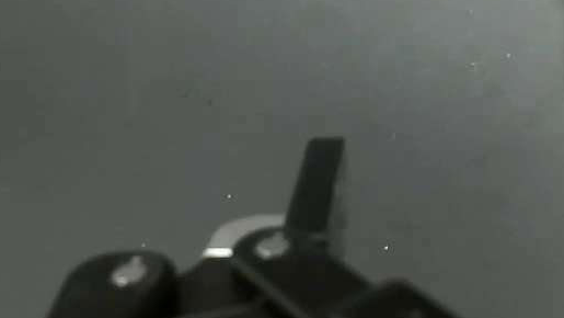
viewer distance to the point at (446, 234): 0.44 m
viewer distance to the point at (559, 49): 0.40 m
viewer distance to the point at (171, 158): 0.45 m
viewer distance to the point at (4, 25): 0.45 m
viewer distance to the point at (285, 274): 0.11 m
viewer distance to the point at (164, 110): 0.45 m
